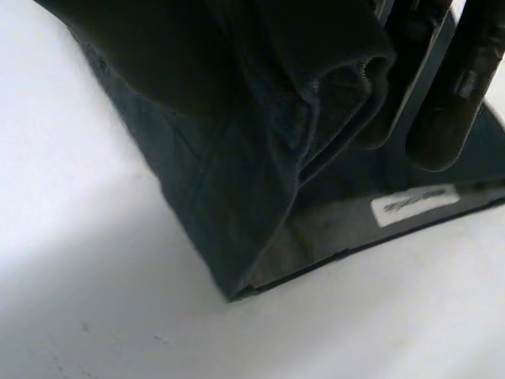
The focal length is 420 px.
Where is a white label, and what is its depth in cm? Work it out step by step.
Location: (413, 206)
Opposite edges: (411, 189), (419, 214)
Apparent size = √((419 - 411)² + (214 - 189)²) = 26 px
Real size ≈ 1.7 cm
Depth = focal length · real size / apparent size = 420 · 1.7 / 26 = 27.5 cm
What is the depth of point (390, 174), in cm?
27.1
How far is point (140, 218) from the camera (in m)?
0.20
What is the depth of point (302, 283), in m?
0.22
